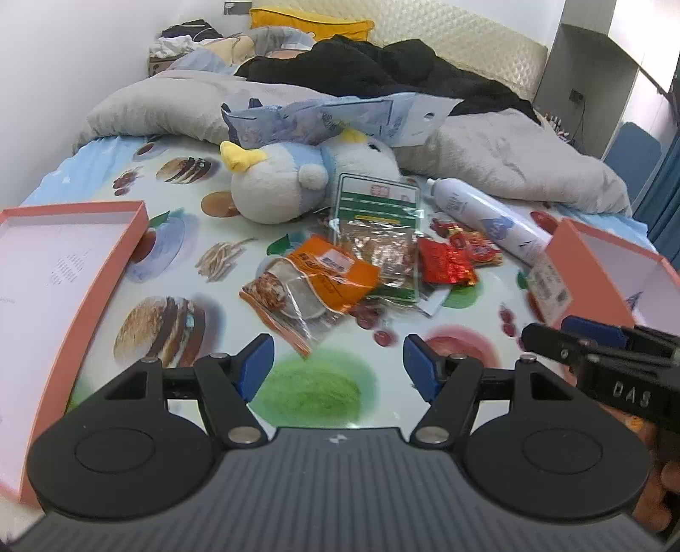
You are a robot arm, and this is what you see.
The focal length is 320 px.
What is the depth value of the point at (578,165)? About 61.0 cm.
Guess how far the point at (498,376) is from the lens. The point at (498,376) sits about 8.9 cm away.
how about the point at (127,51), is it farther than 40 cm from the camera yes
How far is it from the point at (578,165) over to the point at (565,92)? approx 160.4 cm
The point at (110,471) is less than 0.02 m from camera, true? no
